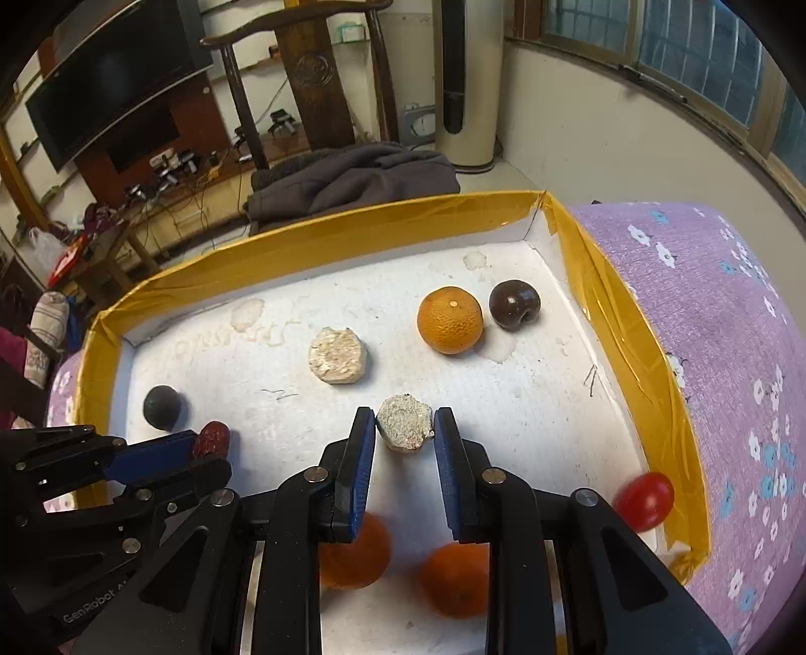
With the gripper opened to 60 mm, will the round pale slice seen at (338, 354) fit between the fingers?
yep
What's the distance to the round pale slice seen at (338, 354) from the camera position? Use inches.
5.6 in
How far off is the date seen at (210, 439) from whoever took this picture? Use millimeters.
123 mm
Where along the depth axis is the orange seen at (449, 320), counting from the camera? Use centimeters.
13.8 cm
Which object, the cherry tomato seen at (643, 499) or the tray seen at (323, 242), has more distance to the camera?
the tray
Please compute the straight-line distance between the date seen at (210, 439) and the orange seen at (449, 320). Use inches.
5.0 in
